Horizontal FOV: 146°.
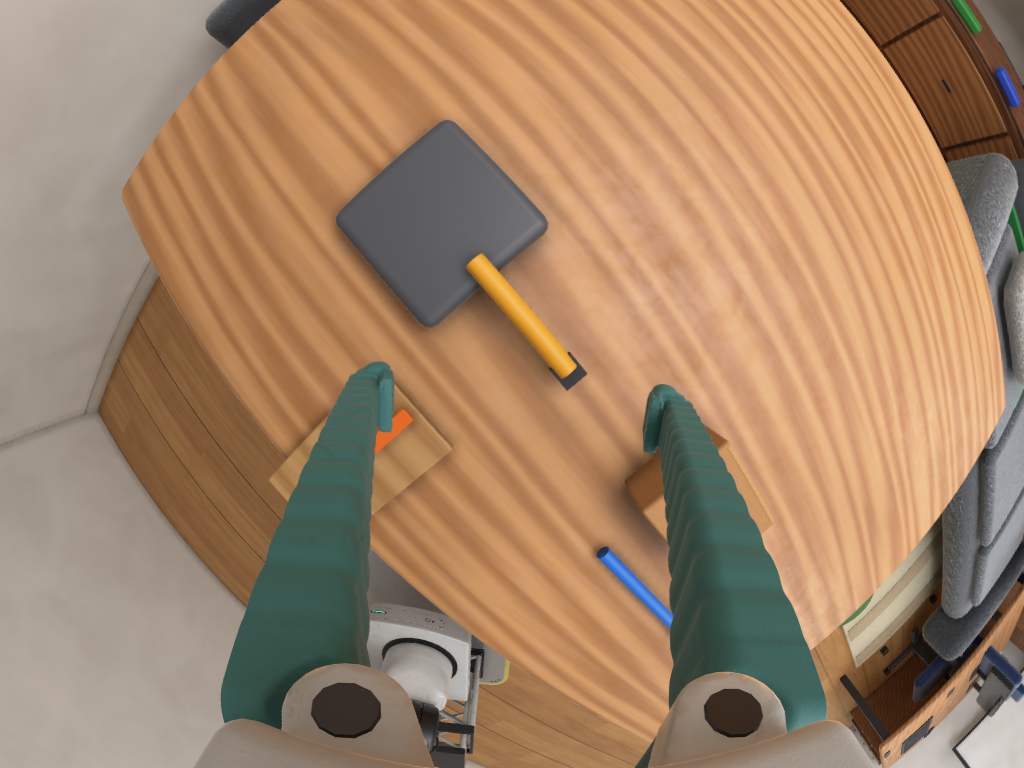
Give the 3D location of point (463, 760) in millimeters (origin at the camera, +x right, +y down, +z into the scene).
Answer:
(-131, 1015, 738)

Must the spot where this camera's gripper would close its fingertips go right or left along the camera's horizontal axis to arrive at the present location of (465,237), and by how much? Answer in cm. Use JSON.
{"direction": "left", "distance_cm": 5.8}

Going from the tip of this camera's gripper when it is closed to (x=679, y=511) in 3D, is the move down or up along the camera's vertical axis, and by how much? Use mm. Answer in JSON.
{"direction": "down", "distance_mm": 32}

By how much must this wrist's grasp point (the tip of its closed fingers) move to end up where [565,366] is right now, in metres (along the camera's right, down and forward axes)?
(0.051, -0.033, 0.126)

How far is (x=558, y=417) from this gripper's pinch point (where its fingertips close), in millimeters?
199

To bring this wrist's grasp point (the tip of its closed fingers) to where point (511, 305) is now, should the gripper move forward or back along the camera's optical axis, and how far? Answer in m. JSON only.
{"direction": "forward", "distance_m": 0.114}

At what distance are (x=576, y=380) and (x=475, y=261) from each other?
169 millimetres

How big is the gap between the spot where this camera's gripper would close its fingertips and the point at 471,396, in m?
0.195

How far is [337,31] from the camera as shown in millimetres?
386

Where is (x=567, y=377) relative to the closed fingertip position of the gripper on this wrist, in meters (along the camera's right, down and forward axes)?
(0.055, -0.021, 0.136)

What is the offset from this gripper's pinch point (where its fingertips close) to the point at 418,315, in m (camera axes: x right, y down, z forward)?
(-0.112, -0.091, 0.137)

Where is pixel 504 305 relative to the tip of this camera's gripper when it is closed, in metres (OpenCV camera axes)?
(-0.014, -0.097, 0.116)

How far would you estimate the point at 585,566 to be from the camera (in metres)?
0.538

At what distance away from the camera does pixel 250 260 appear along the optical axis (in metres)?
0.456

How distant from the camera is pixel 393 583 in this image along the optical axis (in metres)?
1.079

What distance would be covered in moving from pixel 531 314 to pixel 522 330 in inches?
0.78

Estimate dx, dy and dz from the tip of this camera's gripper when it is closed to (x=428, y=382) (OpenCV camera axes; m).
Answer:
(-0.109, -0.016, 0.184)

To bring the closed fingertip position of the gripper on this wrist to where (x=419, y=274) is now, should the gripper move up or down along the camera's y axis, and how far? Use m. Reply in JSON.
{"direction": "up", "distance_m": 0.136}

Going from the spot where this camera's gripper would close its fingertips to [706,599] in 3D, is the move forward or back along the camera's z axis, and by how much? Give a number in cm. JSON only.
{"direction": "back", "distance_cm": 23.0}

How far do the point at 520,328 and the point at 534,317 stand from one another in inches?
0.75
